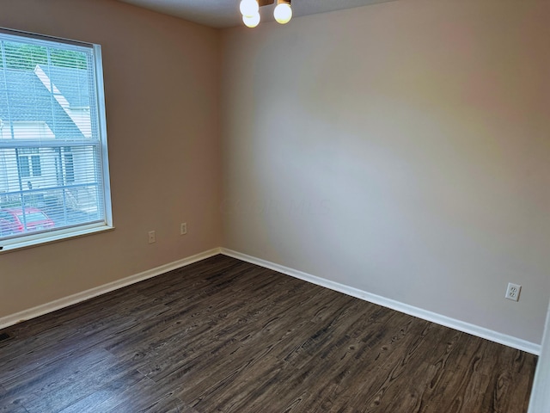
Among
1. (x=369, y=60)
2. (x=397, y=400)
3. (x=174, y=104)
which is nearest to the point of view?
(x=397, y=400)

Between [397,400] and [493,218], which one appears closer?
[397,400]

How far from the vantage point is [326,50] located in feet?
10.00

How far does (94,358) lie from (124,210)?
1324 millimetres

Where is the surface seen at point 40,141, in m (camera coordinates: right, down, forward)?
(-1.73, -0.48, 2.67)

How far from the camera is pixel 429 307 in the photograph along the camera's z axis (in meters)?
2.88

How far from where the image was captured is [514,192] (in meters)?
2.41

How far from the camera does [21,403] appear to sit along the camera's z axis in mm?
1912

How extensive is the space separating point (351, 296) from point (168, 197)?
196 cm

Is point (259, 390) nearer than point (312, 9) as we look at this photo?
Yes

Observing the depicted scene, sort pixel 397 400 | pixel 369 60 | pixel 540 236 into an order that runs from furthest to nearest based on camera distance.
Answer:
1. pixel 369 60
2. pixel 540 236
3. pixel 397 400

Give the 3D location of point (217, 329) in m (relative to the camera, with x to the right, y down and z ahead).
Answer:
(-0.42, 0.90, 2.64)

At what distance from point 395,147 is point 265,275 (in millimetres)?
1735

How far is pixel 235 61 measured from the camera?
3.66m

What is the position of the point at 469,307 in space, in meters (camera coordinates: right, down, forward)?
(1.45, 0.75, 2.70)

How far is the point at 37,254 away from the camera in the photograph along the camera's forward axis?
2715mm

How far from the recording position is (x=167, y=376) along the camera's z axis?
7.05 feet

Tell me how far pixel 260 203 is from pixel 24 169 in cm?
204

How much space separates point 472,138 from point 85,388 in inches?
114

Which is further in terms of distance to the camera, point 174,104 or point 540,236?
point 174,104

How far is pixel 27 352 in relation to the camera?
91.4 inches

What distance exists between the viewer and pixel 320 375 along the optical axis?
2191 mm

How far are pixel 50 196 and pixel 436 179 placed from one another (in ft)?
9.62
